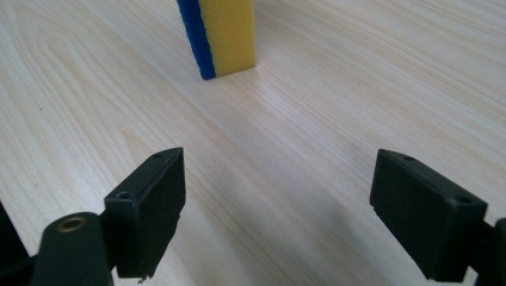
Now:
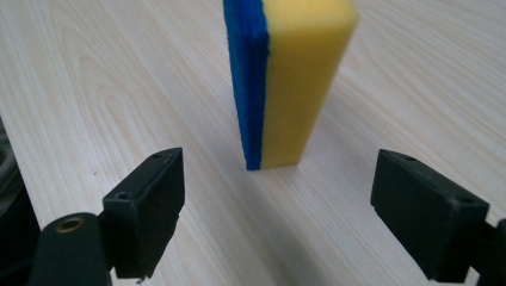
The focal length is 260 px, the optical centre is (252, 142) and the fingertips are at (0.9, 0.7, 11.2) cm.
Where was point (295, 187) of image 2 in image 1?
[255, 88]
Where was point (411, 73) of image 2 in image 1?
out of view
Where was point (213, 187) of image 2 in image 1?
[169, 101]
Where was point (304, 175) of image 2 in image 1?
[263, 75]
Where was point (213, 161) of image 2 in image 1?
[166, 77]
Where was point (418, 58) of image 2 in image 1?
out of view
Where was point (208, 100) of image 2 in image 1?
[156, 27]
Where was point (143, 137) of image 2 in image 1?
[91, 69]
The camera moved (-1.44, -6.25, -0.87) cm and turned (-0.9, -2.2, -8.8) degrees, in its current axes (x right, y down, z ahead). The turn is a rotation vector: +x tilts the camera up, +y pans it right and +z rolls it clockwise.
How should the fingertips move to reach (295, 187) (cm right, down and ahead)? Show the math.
Same point in image 1: (255, 88)
Lens distortion: small
Corrected for the turn = (255, 88) rotated by (0.9, 2.2, 8.8) degrees = (274, 86)
Disparity in y = 86 - 187 = -101 px
Pixels from centre = 86 - 142 = -56 px
Depth = (focal length × move down - pixels from centre × move ahead) / disparity = (260 × (-6.25) - (-56) × (-0.87)) / (-101) = (-1625 - 48.72) / (-101) = -1673.72 / (-101) = 16.6 cm
Right of the camera = (x - centre x) × depth / focal length = (295 - 252) × 16.6 / 260 = 2.7 cm
Down from the camera = (y - centre y) × depth / focal length = (187 - 142) × 16.6 / 260 = 2.9 cm
From the fingertips = (right, down, depth) - fingertips = (2.7, 2.9, 16.6) - (0.9, 0.7, 11.2) = (1.8, 2.2, 5.4) cm
Would closing now pinch that exact spot? no
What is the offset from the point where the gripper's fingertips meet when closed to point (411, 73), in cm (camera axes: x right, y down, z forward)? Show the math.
Same point in image 1: out of view, so can't triangulate
Estimated depth ≈ 19.9 cm
Right of the camera = (x - centre x) × depth / focal length = (411 - 252) × 19.9 / 260 = 12.2 cm
Down from the camera = (y - centre y) × depth / focal length = (73 - 142) × 19.9 / 260 = -5.3 cm
From the fingertips = (right, down, depth) - fingertips = (12.2, -5.3, 19.9) - (0.9, 0.7, 11.2) = (11.3, -6.0, 8.7) cm
Would closing now pinch that exact spot? no
